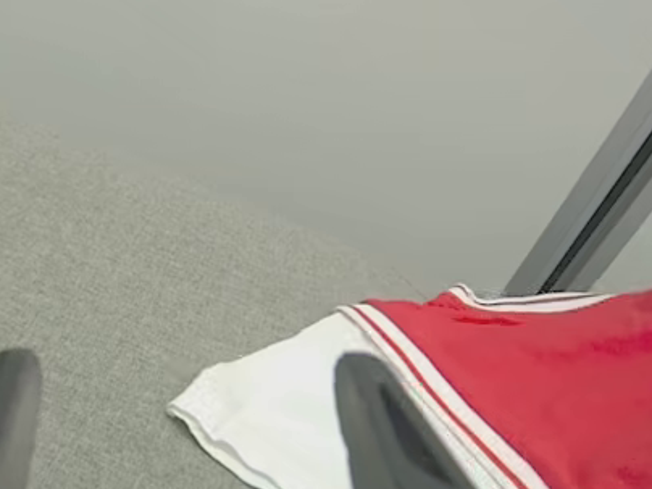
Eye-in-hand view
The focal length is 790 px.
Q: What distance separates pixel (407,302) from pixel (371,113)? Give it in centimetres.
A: My estimate is 35.7 cm.
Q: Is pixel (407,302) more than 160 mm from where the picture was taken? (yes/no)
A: yes
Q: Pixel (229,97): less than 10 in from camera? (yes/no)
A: no
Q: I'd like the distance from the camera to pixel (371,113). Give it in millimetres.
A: 710 mm or so.
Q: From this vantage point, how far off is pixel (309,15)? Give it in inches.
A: 26.8 in.
